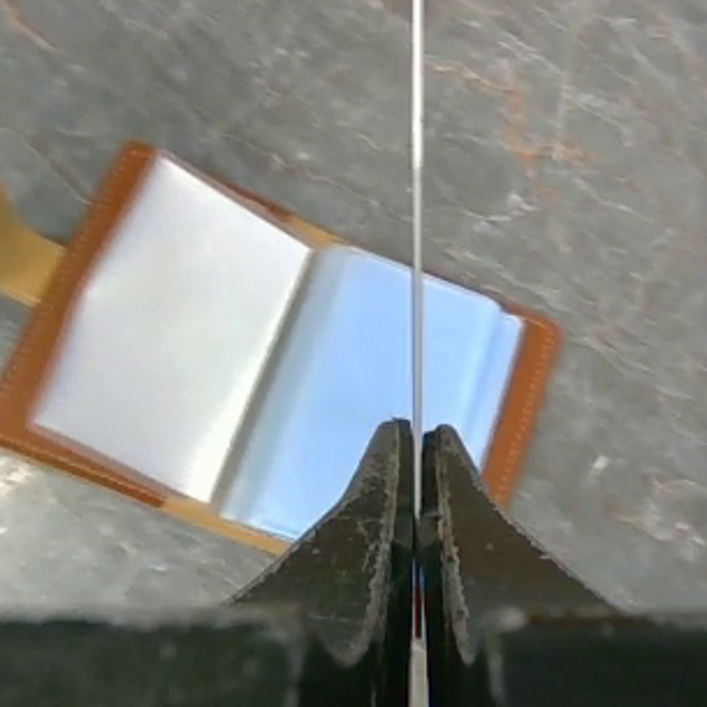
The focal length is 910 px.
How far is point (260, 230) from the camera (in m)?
0.291
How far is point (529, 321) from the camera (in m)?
0.311
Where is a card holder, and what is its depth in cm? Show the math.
Position in the image: (337, 346)
Endpoints: (99, 483), (226, 184)
Apparent size = sqrt((226 - 99)**2 + (483 - 184)**2) = 325 px
Actual size ~ 9.9 cm
Depth = focal length * actual size / apparent size = 910 * 9.9 / 325 = 27.7 cm
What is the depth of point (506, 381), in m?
0.301
